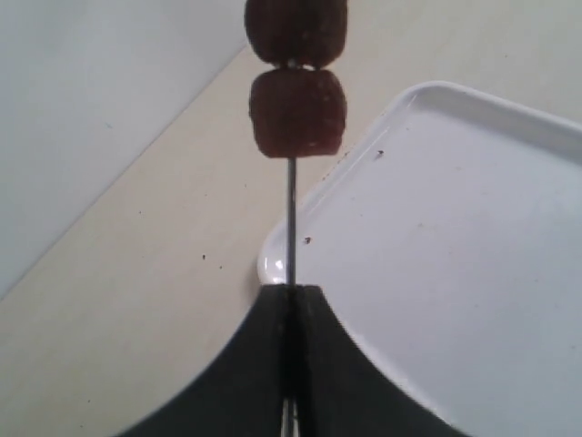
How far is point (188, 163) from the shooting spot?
1.324ft

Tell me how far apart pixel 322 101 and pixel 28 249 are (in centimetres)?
41.1

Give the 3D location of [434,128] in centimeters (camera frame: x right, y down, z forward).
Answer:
(10.2, -4.9, 31.6)

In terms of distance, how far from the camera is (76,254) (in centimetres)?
39.6

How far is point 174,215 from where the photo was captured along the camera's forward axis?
37.4 cm

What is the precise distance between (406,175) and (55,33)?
29.2 cm

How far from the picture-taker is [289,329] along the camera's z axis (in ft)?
0.333

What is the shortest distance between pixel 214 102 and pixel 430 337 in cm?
29.9

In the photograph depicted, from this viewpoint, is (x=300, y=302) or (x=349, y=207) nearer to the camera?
(x=300, y=302)

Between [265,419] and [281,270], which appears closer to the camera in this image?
[265,419]

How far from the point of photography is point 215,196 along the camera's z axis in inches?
14.48

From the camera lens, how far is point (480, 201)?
27.2 centimetres

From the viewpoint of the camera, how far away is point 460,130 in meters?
0.306

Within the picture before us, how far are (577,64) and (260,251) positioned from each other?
245 mm

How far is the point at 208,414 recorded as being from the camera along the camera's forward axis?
6.2 centimetres

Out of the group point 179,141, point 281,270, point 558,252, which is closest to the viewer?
point 558,252

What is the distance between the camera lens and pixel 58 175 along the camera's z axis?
0.408 metres

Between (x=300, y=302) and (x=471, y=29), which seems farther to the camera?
(x=471, y=29)

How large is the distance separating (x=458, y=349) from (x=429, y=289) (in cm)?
3.5

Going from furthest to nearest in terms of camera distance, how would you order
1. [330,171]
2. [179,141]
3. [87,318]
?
[179,141] > [87,318] > [330,171]

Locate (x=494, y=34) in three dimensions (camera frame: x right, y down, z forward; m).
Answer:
(0.155, -0.124, 0.343)

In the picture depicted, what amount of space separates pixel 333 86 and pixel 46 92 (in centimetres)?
34.5

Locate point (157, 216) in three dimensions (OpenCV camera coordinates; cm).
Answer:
(-11.2, 1.5, 38.2)
